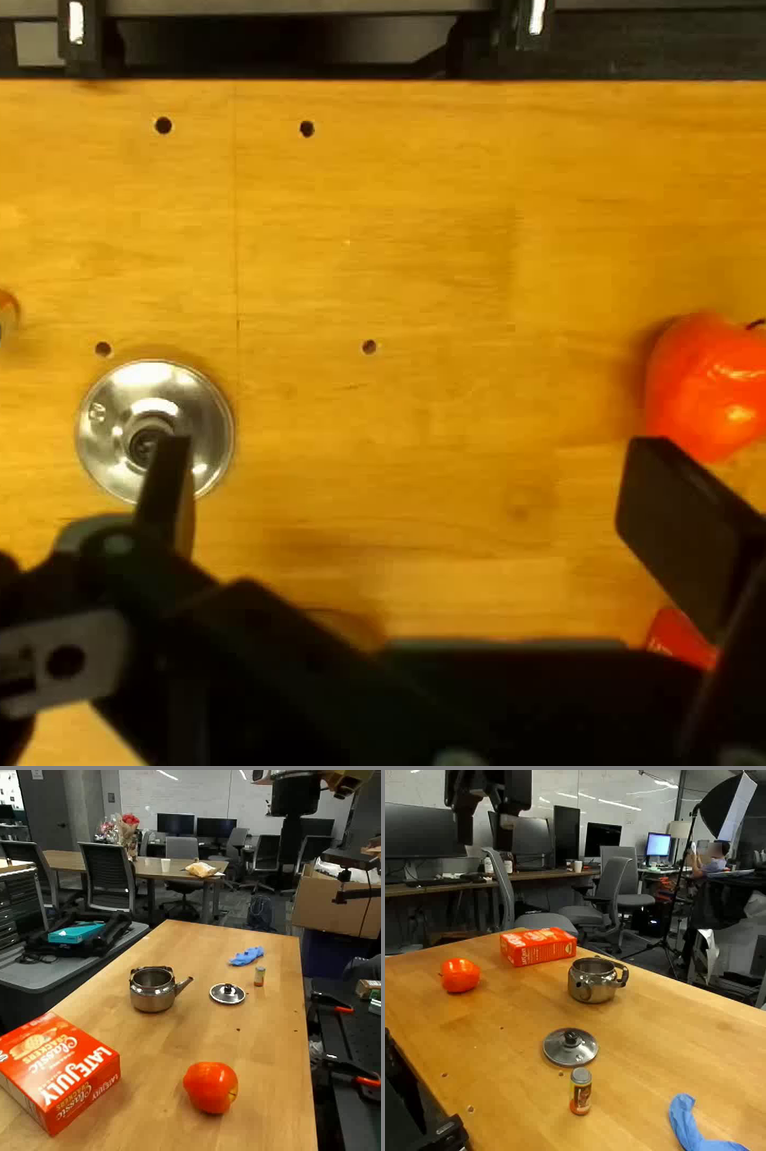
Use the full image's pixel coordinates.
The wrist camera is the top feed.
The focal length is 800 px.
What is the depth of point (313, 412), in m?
0.489
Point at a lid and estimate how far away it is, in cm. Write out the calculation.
Location: (125, 402)
Edge pixels: (75, 438), (234, 420)
Size in the image = sqrt((234 - 75)^2 + (438 - 420)^2) = 160 px
Physical size: about 9.5 cm
Distance from the camera = focal length * physical size / size in the image = 800 * 9.5 / 160 = 47.5 cm
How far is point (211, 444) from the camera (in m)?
0.475
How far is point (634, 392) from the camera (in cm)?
49.7
